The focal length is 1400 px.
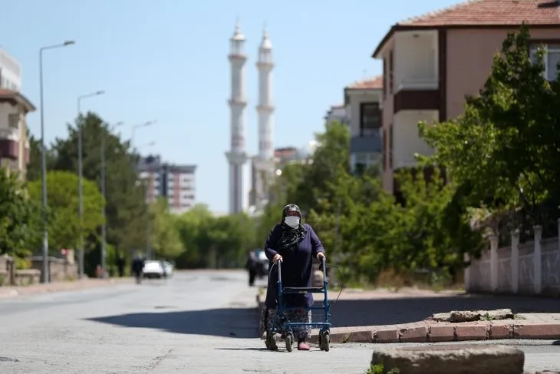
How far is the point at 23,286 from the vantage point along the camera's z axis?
57156 millimetres

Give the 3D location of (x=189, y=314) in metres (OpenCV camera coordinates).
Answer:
(-1.92, 2.71, 29.72)

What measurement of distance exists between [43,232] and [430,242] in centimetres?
2348

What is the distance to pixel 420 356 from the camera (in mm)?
10984

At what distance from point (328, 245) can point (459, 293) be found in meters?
17.2

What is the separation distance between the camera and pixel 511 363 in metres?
10.9

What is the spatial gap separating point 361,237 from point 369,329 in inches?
1306

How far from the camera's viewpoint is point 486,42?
169 ft

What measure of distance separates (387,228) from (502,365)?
3859 cm

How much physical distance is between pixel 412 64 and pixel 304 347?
128 feet

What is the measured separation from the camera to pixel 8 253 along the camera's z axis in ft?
182

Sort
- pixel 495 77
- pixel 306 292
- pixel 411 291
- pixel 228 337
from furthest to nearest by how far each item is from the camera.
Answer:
1. pixel 411 291
2. pixel 495 77
3. pixel 228 337
4. pixel 306 292

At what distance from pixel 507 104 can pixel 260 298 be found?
8.67 meters

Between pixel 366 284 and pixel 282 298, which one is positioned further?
pixel 366 284

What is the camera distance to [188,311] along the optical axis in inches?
1246

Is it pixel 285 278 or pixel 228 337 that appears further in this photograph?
pixel 228 337

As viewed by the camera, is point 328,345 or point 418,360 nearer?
point 418,360

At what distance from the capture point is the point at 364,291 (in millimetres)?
42625

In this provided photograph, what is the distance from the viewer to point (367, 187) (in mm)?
77250

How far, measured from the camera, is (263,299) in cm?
3512

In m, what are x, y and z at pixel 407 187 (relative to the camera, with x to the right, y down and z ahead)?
(4.55, 0.00, 49.78)

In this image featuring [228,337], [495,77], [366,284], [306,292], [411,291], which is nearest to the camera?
[306,292]

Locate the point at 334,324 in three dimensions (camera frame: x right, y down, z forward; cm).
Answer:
(84, 213, 2162)
